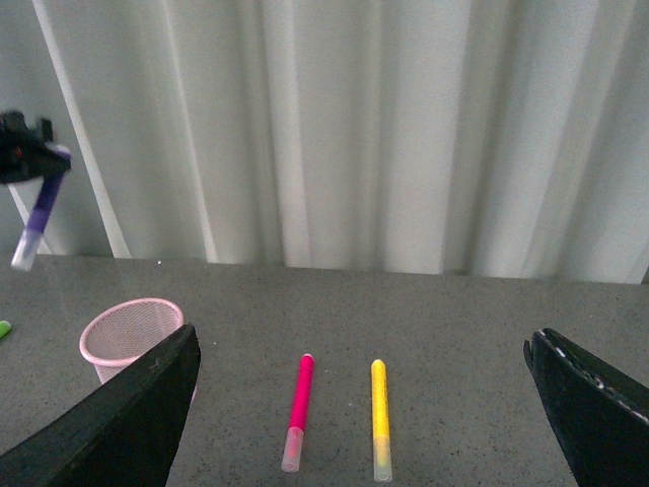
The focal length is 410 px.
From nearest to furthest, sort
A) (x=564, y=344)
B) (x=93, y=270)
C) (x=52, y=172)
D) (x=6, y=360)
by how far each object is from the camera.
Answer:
(x=564, y=344) < (x=52, y=172) < (x=6, y=360) < (x=93, y=270)

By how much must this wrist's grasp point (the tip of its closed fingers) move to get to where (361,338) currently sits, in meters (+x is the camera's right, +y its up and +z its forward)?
(0.039, -0.091, 0.410)

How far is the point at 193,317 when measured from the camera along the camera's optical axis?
555 millimetres

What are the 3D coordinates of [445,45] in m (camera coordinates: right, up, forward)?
(0.145, 0.244, 0.481)

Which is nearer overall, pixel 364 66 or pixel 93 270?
pixel 364 66

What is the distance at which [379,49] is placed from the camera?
510mm

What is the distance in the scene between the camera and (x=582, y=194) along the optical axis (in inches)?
22.72

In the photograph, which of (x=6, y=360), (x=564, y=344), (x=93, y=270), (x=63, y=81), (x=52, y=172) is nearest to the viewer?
(x=564, y=344)

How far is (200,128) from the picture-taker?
1.812ft

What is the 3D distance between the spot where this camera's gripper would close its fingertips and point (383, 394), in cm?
34.6

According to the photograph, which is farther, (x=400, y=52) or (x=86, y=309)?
(x=86, y=309)

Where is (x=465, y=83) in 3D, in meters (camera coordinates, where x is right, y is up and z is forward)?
(0.179, 0.208, 0.508)

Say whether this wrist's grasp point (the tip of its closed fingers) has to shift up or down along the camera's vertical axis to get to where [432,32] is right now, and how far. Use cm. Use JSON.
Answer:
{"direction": "up", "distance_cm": 28.0}

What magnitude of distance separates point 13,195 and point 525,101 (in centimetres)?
79.3

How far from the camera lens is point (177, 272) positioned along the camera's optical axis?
65.5 cm

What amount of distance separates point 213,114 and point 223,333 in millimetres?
296

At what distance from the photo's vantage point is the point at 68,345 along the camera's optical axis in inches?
19.97

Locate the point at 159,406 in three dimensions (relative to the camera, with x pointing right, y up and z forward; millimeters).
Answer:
(-33, -32, 81)

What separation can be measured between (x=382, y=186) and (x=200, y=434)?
15.97 inches

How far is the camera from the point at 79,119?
560 millimetres

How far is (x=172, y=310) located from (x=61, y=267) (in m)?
0.40

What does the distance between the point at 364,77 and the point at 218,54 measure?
7.54 inches

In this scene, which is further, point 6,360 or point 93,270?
point 93,270

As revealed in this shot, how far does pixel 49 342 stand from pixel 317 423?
0.37 meters

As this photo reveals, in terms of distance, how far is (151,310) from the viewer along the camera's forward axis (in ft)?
1.36

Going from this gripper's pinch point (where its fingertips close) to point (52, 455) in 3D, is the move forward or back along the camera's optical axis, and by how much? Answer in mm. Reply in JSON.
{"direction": "back", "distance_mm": 41}

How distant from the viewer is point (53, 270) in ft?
2.19
